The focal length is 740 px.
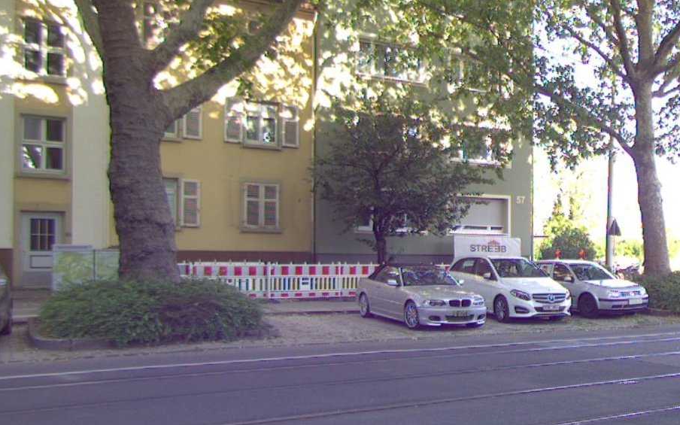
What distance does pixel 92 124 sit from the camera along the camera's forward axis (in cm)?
2628

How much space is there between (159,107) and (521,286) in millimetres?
8537

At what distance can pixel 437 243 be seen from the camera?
3029 cm

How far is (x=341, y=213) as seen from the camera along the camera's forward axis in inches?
1136

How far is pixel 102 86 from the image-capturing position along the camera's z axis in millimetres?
15330

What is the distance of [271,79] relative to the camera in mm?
28640

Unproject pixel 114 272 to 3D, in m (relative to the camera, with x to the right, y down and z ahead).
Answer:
(-4.11, 1.12, 15.12)

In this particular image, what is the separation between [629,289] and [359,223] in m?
12.9

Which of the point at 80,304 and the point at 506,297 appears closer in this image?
the point at 80,304

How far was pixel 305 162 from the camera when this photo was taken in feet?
83.6

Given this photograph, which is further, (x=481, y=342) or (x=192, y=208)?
(x=192, y=208)

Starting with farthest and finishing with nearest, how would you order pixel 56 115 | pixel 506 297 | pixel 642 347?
pixel 56 115, pixel 506 297, pixel 642 347

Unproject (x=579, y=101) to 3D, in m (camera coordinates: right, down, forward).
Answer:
(6.46, -2.92, 19.46)

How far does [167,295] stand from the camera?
1404 centimetres

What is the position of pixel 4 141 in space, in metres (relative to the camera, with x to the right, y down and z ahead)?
(-9.92, -2.03, 25.39)

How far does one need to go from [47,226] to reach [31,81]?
170 inches

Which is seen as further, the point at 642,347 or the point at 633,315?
the point at 633,315

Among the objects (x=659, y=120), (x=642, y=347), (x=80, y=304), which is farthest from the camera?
(x=659, y=120)

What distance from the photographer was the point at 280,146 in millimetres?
28651

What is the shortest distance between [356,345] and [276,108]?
1790 cm

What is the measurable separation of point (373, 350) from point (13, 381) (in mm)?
4367

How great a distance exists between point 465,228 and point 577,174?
35.2 metres

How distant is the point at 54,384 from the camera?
864cm
